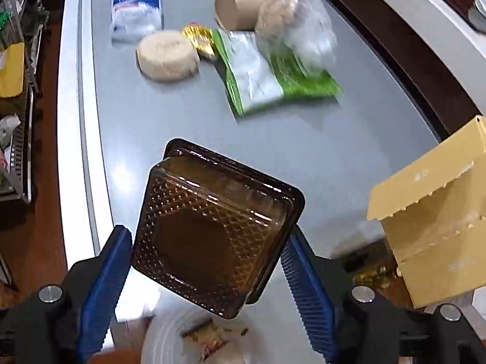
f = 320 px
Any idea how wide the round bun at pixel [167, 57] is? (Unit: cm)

approx. 5.5 cm

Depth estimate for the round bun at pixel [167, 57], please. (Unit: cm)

approx. 26.8 cm

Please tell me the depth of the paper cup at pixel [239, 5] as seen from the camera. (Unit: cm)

approx. 30.0 cm

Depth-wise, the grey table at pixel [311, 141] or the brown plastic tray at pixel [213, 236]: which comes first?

the brown plastic tray

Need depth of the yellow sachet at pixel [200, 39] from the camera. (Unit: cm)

approx. 30.2 cm

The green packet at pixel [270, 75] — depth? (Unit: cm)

approx. 28.1 cm

